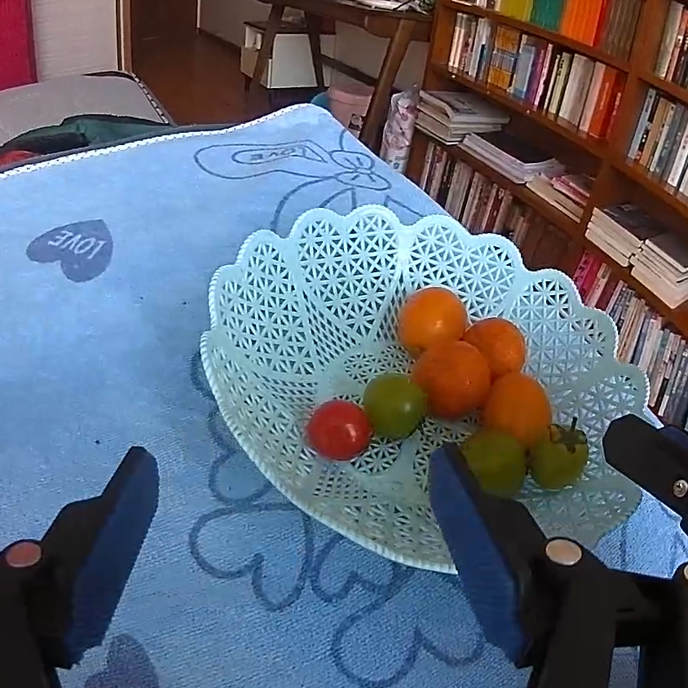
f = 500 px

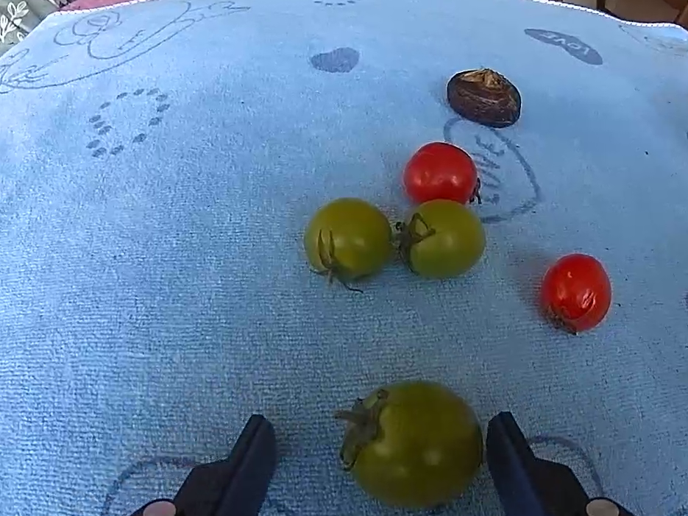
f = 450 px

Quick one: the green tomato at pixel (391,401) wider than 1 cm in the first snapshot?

Yes

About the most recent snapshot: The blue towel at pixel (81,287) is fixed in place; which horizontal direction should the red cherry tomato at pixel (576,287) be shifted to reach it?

Left

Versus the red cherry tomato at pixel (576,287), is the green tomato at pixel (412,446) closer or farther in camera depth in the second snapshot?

Closer

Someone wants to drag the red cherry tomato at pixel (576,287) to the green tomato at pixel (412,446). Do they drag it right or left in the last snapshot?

Left

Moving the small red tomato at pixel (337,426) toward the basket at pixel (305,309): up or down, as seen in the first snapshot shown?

Up

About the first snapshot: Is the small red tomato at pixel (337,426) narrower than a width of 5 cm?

Yes

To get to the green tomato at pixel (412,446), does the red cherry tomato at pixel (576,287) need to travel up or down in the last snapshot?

Down

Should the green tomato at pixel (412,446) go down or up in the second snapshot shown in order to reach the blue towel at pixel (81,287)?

Up

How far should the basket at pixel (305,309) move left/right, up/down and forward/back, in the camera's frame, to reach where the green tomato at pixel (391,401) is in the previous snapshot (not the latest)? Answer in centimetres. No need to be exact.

Right: 4 cm, down: 4 cm, back: 5 cm

